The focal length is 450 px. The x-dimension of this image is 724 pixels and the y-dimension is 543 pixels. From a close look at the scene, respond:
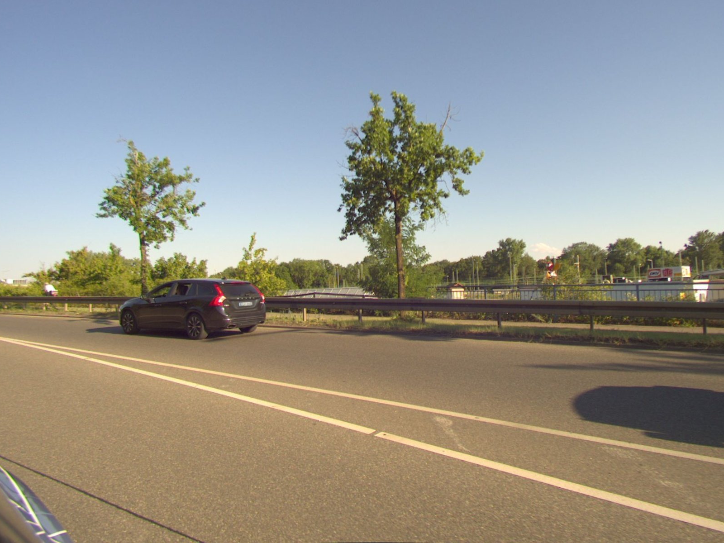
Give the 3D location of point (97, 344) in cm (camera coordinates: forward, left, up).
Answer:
(1094, 624, -169)

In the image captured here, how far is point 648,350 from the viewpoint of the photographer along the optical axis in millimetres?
8149

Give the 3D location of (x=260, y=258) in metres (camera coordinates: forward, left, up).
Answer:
(22.10, 4.89, 0.63)

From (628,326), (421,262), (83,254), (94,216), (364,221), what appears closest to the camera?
(628,326)

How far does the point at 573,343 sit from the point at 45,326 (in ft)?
56.3

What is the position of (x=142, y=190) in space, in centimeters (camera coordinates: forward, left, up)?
(1949, 927, 332)

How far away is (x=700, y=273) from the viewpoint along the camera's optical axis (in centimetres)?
3211

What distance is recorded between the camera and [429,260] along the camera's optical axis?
16.8 metres

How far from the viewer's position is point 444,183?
13.3m

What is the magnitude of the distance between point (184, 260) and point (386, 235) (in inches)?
777

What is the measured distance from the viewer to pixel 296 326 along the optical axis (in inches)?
430

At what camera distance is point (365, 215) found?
15.1 meters

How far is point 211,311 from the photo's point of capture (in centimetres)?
1054

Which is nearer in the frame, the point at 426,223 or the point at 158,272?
the point at 426,223

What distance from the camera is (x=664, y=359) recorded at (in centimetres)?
732

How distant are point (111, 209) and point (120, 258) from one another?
1449 centimetres

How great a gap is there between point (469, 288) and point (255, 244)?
11496 mm

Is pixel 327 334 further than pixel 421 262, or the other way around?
pixel 421 262

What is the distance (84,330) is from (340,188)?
30.1 feet

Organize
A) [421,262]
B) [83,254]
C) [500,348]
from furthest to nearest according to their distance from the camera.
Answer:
[83,254], [421,262], [500,348]

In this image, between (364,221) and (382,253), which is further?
(382,253)

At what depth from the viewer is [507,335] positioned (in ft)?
31.9

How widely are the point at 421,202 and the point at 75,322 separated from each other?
47.0 ft
